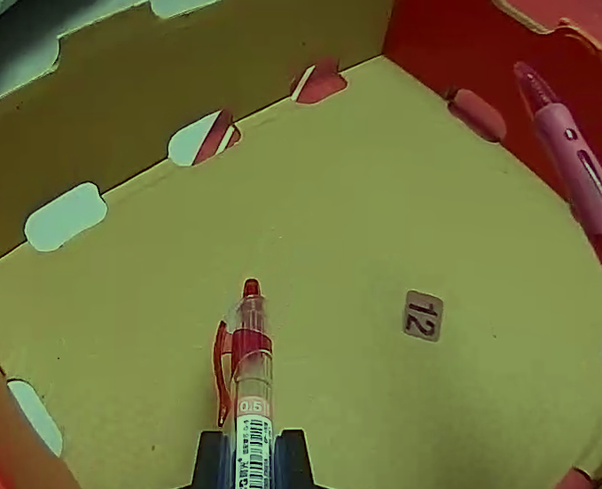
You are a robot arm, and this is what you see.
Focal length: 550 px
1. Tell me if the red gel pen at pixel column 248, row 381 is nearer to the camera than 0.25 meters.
yes
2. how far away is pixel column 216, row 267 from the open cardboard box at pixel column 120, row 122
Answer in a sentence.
The distance from the open cardboard box at pixel column 120, row 122 to pixel column 216, row 267 is 0.075 meters.
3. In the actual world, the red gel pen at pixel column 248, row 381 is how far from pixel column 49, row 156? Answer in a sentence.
From the red gel pen at pixel column 248, row 381 to pixel column 49, row 156 it is 0.134 meters.
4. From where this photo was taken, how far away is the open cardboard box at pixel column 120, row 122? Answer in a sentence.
The camera is separated from the open cardboard box at pixel column 120, row 122 by 0.218 meters.
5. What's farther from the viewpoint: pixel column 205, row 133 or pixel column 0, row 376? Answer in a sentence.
In terms of distance to the camera, between pixel column 205, row 133 and pixel column 0, row 376 the larger belongs to pixel column 205, row 133.
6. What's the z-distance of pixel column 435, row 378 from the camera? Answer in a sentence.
The camera's distance to pixel column 435, row 378 comes out to 0.207 meters.
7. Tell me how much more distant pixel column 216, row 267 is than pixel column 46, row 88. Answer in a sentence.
The range offset of pixel column 216, row 267 beyond pixel column 46, row 88 is 0.046 meters.
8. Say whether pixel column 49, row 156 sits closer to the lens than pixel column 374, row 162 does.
yes
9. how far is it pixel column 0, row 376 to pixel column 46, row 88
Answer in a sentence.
Taking depth into account, pixel column 0, row 376 and pixel column 46, row 88 are 0.108 meters apart.
